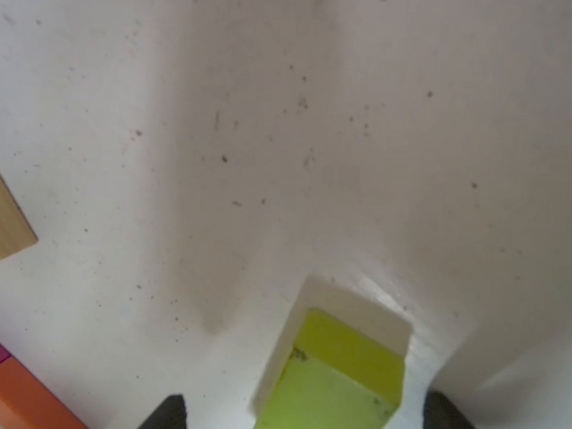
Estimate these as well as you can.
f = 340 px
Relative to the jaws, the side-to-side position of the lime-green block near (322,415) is 0.005 meters to the right.
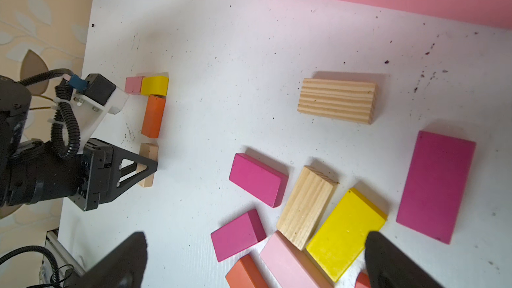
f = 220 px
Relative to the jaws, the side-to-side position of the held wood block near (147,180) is 0.160 meters to the left.
